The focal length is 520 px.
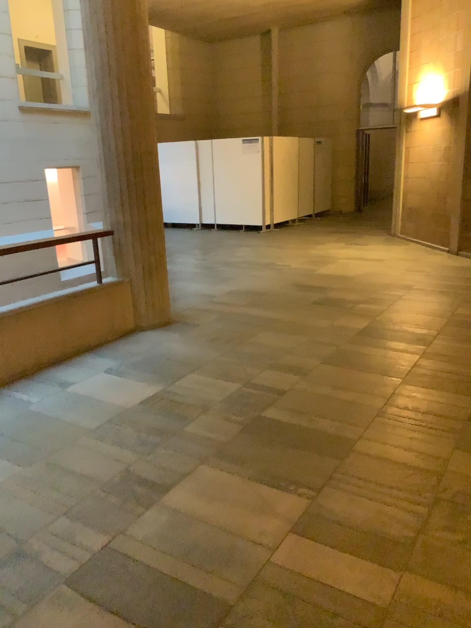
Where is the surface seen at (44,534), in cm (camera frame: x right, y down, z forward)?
(-78, 93, 214)

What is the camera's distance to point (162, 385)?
3.59 metres

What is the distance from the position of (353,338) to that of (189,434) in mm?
1919

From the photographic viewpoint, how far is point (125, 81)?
4234 mm

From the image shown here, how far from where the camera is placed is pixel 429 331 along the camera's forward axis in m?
4.45

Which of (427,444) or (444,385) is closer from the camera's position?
(427,444)

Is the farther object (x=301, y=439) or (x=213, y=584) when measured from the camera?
(x=301, y=439)

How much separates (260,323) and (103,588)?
3.10 metres

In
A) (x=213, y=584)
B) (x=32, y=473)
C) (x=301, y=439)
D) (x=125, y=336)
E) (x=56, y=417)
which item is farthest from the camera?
(x=125, y=336)

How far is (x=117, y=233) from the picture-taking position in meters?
4.57

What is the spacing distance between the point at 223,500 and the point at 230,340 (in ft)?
7.03

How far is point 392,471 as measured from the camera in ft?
8.16

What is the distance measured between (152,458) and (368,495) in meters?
1.08

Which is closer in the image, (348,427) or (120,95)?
(348,427)

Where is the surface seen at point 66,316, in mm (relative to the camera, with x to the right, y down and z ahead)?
(-1330, 74, 4133)

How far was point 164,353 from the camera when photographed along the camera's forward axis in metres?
4.17

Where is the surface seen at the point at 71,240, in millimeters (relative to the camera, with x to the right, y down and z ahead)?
(-1305, -533, 4176)

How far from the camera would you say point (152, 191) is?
464cm

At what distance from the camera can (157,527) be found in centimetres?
216

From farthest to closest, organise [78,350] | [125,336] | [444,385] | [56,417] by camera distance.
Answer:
[125,336], [78,350], [444,385], [56,417]

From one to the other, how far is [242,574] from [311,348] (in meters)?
2.40

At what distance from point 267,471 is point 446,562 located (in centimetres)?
88

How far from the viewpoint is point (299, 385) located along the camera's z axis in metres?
3.50
